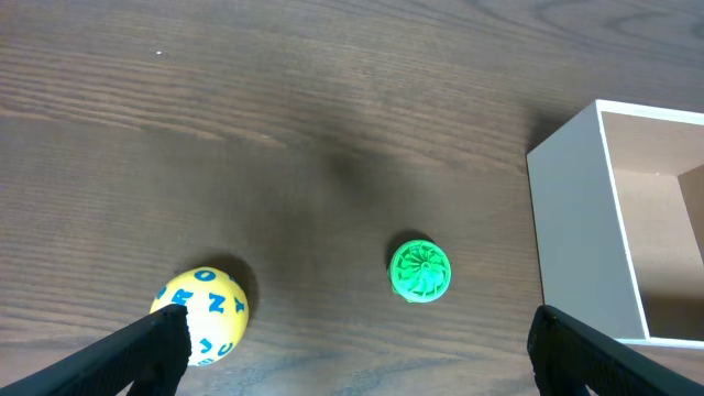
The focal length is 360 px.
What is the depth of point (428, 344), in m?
0.305
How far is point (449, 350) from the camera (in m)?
0.305
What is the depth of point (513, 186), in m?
0.372
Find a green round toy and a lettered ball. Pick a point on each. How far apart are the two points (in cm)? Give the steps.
Green round toy: at (419, 267), depth ≈ 29.7 cm
Lettered ball: at (204, 289), depth ≈ 24.0 cm
Difference across the image ≈ 15.6 cm
Depth difference = 29.7 − 24.0 = 5.7 cm
Distance = √(difference across the image² + depth difference²) = √(15.6² + 5.7²) = 16.6 cm
